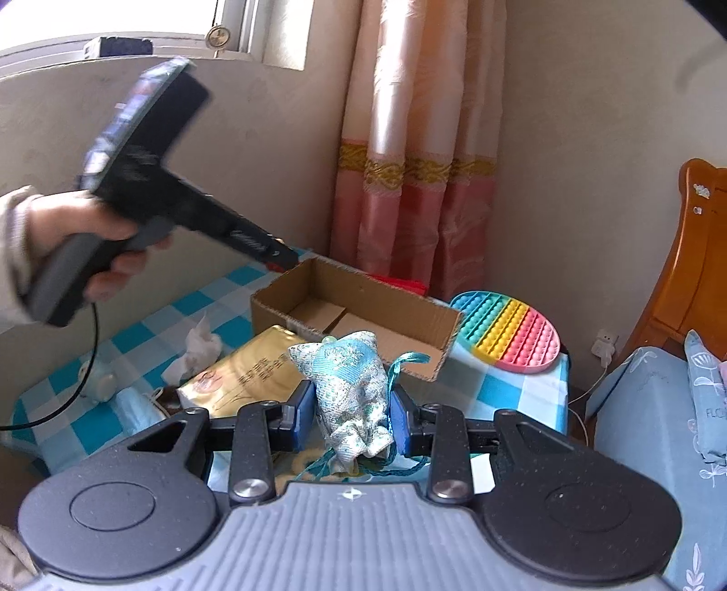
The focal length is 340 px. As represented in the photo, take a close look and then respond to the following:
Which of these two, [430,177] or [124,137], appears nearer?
[124,137]

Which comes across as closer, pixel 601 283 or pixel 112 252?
pixel 112 252

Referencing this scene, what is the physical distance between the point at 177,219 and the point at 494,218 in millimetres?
1103

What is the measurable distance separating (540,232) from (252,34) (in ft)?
3.318

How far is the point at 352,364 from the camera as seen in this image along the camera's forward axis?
137 millimetres

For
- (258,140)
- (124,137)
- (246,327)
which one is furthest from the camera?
(258,140)

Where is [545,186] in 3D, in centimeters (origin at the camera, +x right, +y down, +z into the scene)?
(62.4, -40.7, 91.3)

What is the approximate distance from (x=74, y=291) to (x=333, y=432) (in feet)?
0.536

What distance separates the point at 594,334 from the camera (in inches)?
39.67

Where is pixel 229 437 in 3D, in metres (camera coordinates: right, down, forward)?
(-0.035, 0.036, 0.087)

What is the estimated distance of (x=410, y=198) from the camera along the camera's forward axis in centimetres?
66.6

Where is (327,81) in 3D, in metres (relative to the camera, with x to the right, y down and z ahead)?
(-0.051, -0.458, 0.557)

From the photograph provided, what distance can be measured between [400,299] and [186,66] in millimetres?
367

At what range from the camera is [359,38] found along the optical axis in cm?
53.6

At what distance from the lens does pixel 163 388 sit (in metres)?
0.313

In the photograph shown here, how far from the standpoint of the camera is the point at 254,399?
26.9cm

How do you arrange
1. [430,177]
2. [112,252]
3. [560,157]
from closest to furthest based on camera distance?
[112,252], [430,177], [560,157]

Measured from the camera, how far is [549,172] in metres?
0.884

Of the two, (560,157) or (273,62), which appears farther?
(560,157)

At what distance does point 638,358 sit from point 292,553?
110.8 cm

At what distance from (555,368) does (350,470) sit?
44.5 centimetres

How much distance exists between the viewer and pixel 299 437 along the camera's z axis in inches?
3.84

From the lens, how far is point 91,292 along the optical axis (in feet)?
0.486
